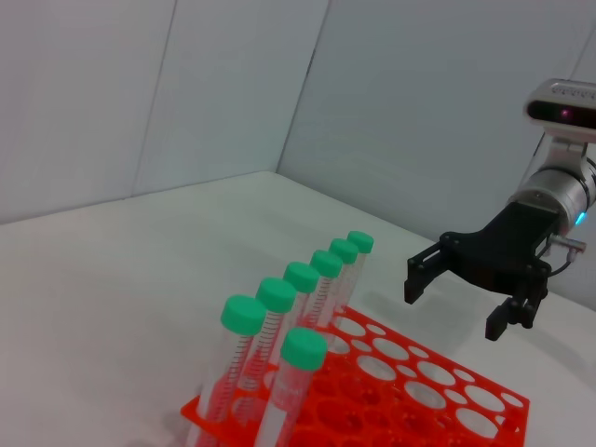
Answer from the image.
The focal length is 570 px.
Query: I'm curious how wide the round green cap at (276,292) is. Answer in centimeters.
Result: 2.0 cm.
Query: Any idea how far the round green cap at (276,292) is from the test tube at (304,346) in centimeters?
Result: 5.1 cm.
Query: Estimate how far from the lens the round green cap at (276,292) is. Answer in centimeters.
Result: 29.9 cm.
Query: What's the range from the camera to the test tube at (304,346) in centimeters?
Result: 25.5 cm.
